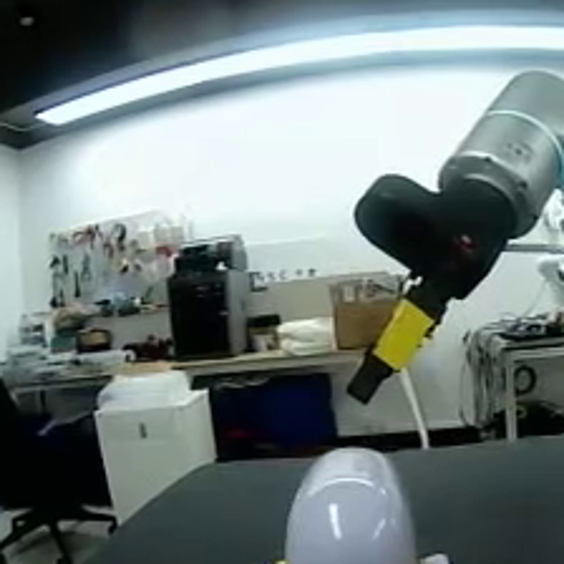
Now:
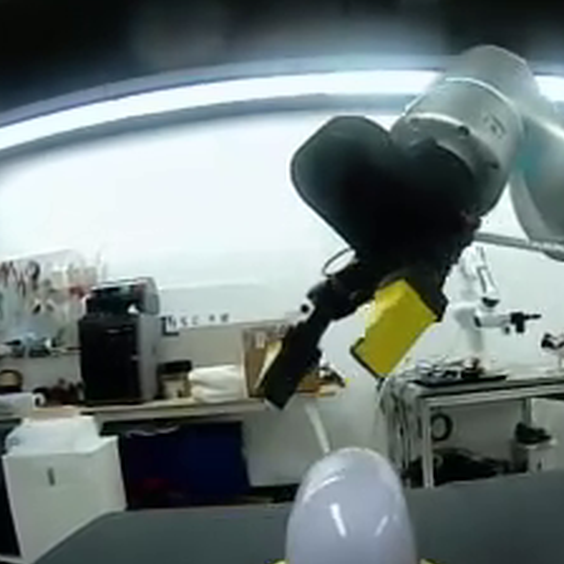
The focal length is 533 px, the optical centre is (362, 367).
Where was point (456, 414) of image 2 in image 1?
[541, 367]
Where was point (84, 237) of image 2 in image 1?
[169, 198]
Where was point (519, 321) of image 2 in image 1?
out of view
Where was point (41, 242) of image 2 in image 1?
[126, 205]
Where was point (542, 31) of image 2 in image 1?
out of view
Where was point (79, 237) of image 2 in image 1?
[164, 198]
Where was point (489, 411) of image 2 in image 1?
out of view
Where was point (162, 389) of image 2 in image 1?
[252, 342]
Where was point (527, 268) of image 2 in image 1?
out of view
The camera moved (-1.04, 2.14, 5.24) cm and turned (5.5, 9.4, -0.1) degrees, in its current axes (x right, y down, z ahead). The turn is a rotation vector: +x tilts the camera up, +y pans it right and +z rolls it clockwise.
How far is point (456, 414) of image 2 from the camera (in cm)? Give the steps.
In image 1: (541, 367)
Lens distortion: too large to triangulate
Estimated depth ≈ 316.3 cm
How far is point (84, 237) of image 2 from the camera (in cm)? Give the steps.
In image 1: (169, 198)
Lens distortion: too large to triangulate
Estimated depth ≈ 299.0 cm
